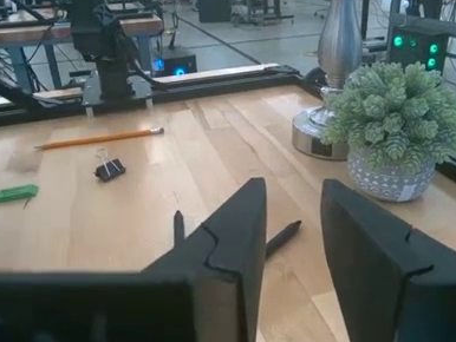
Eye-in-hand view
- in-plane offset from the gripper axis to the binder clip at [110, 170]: 205 mm to the left, 158 mm down.
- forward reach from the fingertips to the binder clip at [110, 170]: 358 mm.
